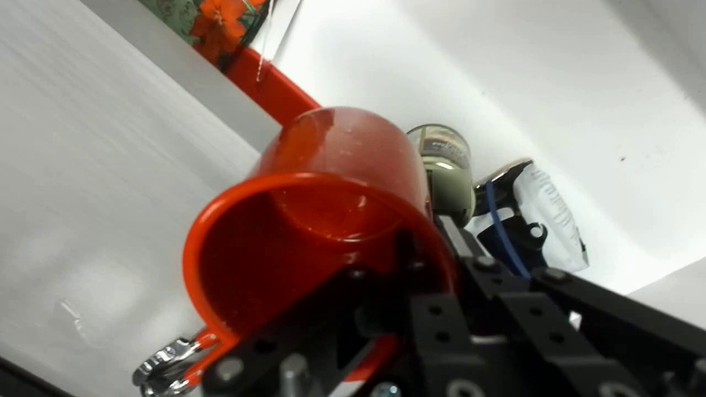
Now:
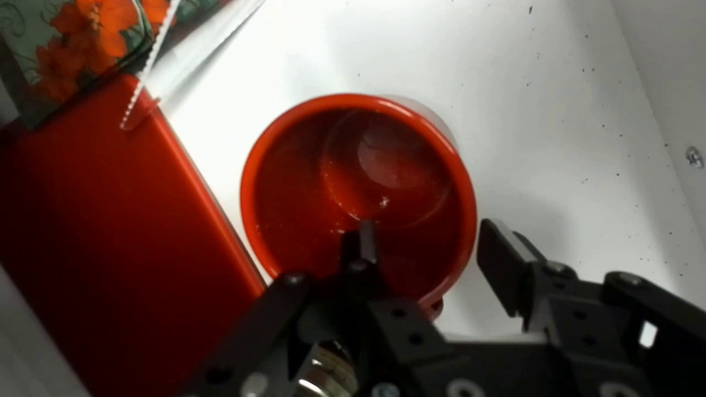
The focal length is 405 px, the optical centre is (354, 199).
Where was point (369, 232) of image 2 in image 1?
on the gripper
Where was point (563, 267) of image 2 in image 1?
on the gripper
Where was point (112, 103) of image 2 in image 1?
[245, 69]
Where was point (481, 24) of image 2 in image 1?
out of view
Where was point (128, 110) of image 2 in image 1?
[258, 68]
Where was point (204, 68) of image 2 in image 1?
[296, 22]
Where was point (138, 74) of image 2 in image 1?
[254, 42]
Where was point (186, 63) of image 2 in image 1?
[283, 23]
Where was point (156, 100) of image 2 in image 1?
[271, 56]
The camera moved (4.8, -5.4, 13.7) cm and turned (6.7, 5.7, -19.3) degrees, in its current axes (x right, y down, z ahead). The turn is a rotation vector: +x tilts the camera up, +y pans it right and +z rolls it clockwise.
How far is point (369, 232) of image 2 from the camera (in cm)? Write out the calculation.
Same point in image 1: it moves with the camera, so can't triangulate
Depth by eye: about 15.2 cm
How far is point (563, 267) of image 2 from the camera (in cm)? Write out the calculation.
Same point in image 1: it moves with the camera, so can't triangulate
Depth by eye: about 12.6 cm
